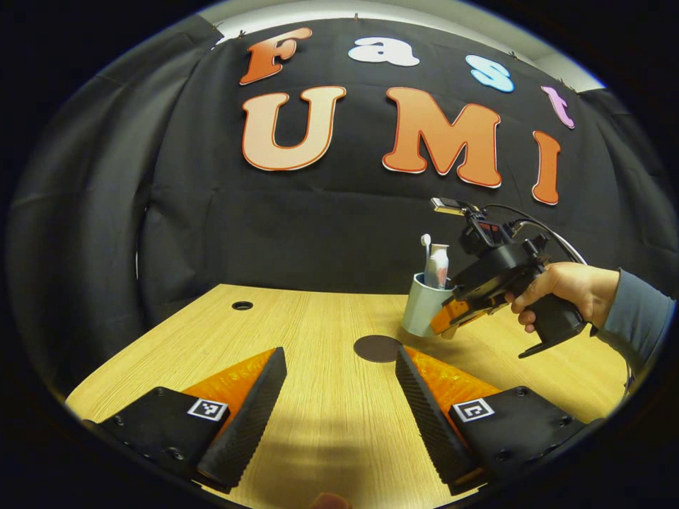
Q: point 404,165 further than 0.9m from cam
Reply YES or NO.
A: NO
Q: Of the two, point 210,349 and point 445,150, which is closest to the camera?
A: point 210,349
Q: How far does point 525,272 lie from the point of view of this shot (meters)?
A: 0.212m
Q: From where this photo was taken, how far away is point 336,324 (meters)?
A: 0.499m
Q: What's the range from the camera to point 293,298 (meters)?
A: 0.617m
Q: Could you estimate how far point 491,156 is from the camera (meters)?
A: 0.525m
Q: If you stretched a string from point 525,272 straight to point 336,324, how long would it be (meters)?
A: 0.407m
Q: how far apart point 404,165 and point 210,349
I need it in meters.
A: 0.675m
